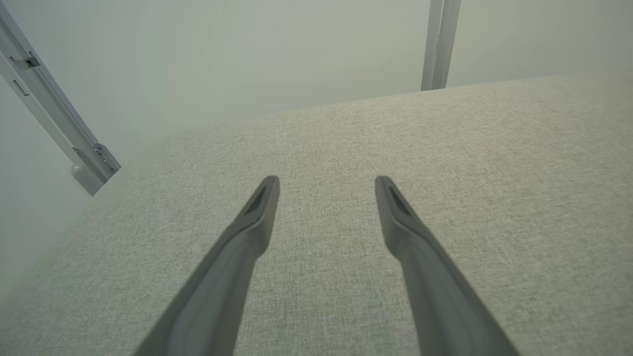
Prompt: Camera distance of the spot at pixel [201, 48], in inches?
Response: 22.3

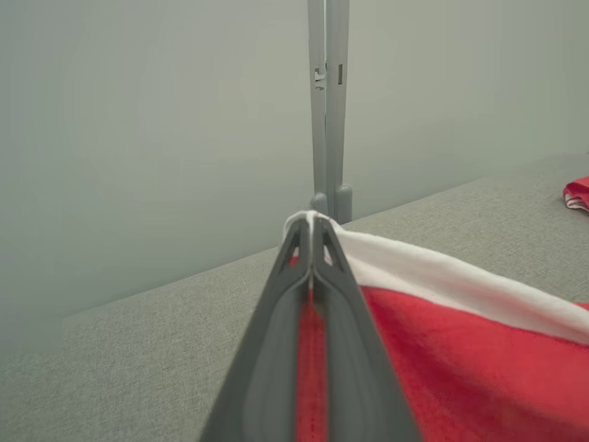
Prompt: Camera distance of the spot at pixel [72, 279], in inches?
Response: 21.4

